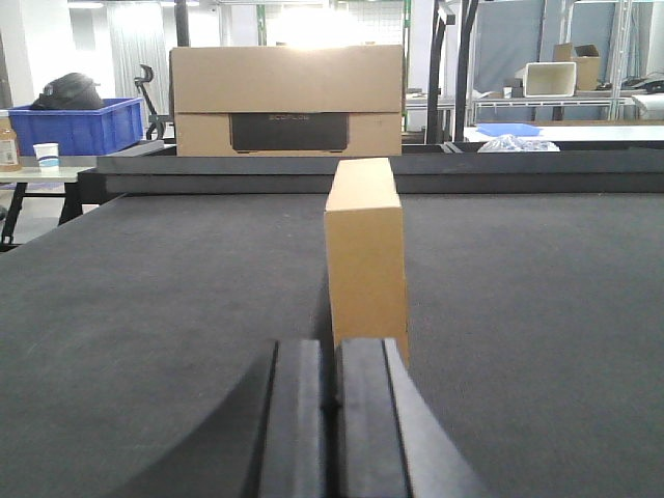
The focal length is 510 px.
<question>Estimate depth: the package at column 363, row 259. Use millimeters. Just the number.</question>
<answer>357</answer>
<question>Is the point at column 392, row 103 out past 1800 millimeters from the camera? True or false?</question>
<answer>false</answer>
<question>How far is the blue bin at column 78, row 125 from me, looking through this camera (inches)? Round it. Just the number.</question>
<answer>69</answer>
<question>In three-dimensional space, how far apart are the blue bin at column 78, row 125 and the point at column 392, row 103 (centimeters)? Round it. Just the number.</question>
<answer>123</answer>
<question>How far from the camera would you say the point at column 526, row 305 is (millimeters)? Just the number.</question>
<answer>544</answer>
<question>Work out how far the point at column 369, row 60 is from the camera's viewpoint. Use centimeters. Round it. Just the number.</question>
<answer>102</answer>
